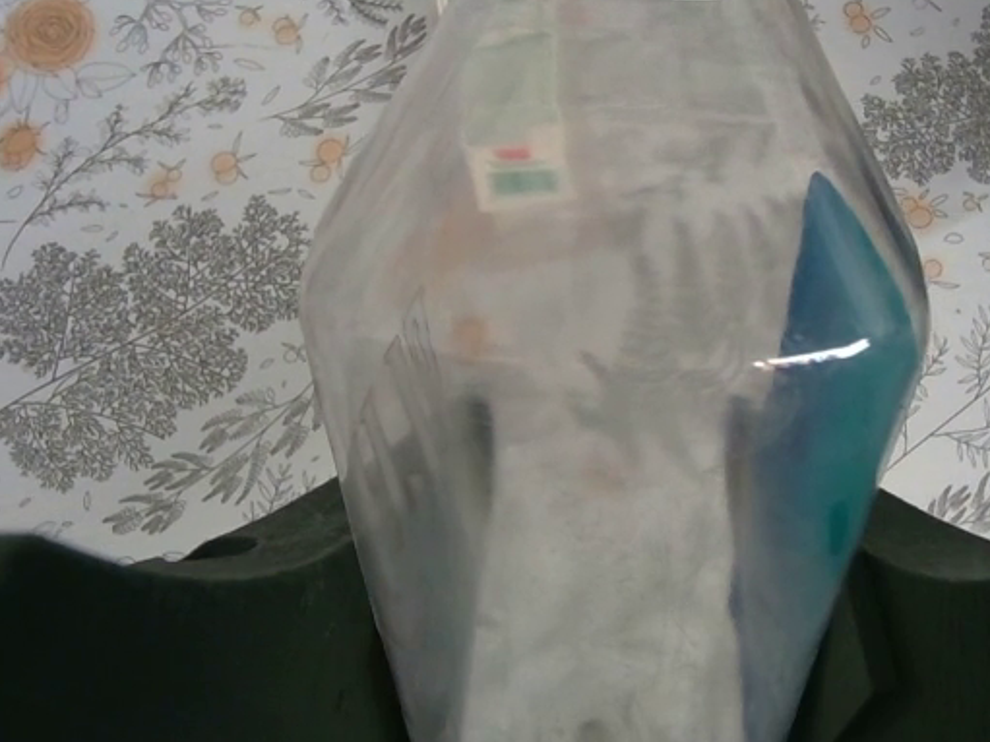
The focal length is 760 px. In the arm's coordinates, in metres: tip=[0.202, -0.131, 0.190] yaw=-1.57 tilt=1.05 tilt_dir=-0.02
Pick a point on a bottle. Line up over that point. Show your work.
Bottle: pixel (572, 541)
Where the gripper would land: (595, 428)
Offset right in the image ≈ -0.006 m
Offset up in the image ≈ -0.015 m
Image right, in the arm's axes = (cos(yaw), sin(yaw)) = (cos(-1.57), sin(-1.57)) = (0.001, -1.000)
Image up, in the arm's axes = (-sin(yaw), cos(yaw)) = (1.000, 0.001)
Move = offset right × image right + offset up × image up = -0.006 × (0.001, -1.000) + (-0.015) × (1.000, 0.001) = (-0.015, 0.006) m
Goal = tip + move = (0.202, -0.131) + (-0.015, 0.006) = (0.187, -0.125) m
Distance to move = √((-0.015)² + 0.006²) = 0.016 m
Already lined up (within 0.02 m)? 0.016 < 0.02, so yes
